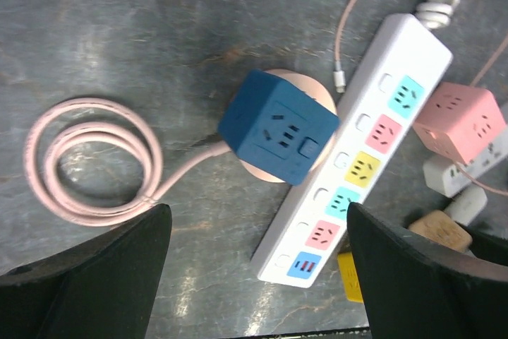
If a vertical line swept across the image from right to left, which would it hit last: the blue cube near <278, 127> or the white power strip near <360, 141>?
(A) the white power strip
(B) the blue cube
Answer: B
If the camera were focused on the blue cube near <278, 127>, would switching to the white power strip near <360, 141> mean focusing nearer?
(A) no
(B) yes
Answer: A
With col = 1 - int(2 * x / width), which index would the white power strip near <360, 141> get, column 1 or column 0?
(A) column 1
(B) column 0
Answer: B
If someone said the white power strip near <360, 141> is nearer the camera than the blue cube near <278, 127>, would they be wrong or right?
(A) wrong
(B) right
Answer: A
